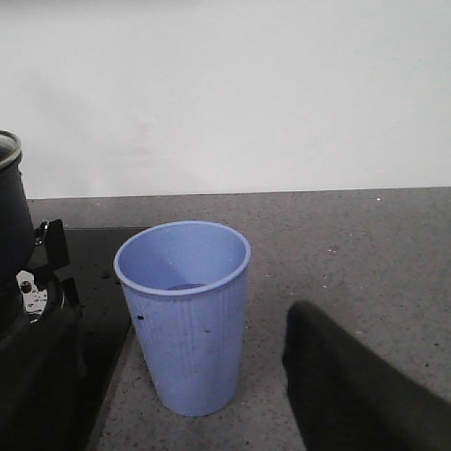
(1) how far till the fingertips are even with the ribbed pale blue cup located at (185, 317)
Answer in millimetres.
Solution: Approximately 122 mm
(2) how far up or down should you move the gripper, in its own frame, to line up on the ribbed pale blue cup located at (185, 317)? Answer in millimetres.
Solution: 75 mm down
